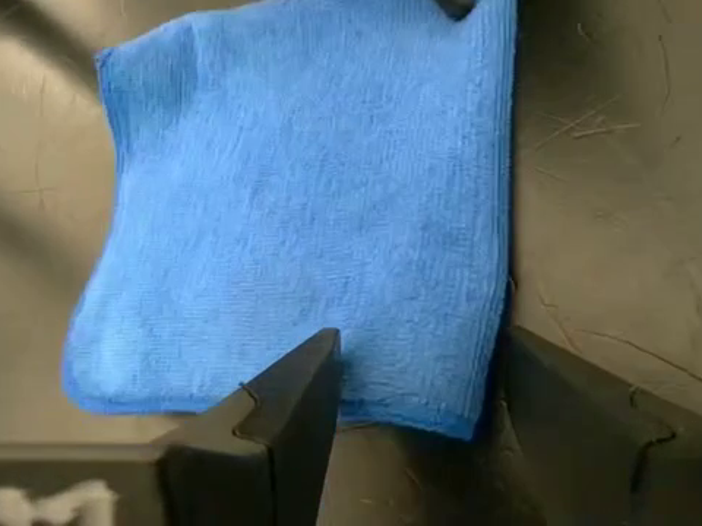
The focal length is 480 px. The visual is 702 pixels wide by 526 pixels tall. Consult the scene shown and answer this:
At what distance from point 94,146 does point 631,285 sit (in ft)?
0.741

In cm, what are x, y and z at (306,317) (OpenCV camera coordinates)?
(-1.2, 1.5, 13.0)

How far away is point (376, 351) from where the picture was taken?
4.58 inches

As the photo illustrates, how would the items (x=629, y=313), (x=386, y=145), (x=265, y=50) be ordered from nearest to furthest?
(x=629, y=313) → (x=386, y=145) → (x=265, y=50)

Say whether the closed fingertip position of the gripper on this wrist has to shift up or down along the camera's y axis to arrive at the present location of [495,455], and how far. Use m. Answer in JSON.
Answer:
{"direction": "down", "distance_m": 0.023}

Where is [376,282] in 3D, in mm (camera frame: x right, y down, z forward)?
(7, 5, 124)

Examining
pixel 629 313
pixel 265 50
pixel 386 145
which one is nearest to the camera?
pixel 629 313

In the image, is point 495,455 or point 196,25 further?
point 196,25

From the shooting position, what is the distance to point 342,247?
132mm

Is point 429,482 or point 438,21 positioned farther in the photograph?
point 438,21

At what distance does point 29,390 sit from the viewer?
0.619 ft

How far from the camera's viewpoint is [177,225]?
165 millimetres

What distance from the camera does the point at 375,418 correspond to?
111 mm

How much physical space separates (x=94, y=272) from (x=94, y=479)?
0.163 meters

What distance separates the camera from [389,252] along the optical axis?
0.125 meters

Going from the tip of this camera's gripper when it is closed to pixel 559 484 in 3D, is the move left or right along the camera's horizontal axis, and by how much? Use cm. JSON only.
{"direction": "right", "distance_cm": 1.9}

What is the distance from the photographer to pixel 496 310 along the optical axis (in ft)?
0.357

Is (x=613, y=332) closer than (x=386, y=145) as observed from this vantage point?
Yes

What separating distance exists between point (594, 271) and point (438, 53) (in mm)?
79

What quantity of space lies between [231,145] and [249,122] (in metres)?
0.010

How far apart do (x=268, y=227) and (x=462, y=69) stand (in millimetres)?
74

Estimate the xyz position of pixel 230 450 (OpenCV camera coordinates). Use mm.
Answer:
(-14, 22, 55)

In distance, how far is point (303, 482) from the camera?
0.242 ft

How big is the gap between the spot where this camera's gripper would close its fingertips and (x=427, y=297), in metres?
0.013

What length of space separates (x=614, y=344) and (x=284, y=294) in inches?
3.32

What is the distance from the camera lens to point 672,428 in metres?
0.059

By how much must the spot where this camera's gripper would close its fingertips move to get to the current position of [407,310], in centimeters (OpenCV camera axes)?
(-0.2, -0.7, 0.8)
